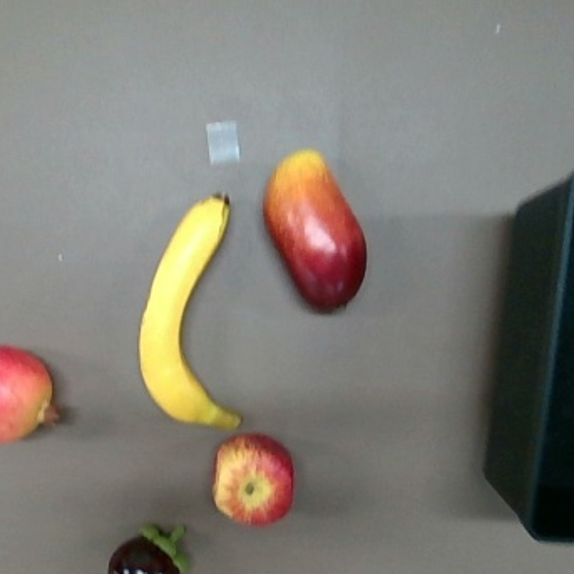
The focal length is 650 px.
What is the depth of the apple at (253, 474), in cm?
51.3
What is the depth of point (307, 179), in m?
0.478
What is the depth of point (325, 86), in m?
0.509
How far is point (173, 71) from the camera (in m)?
0.511
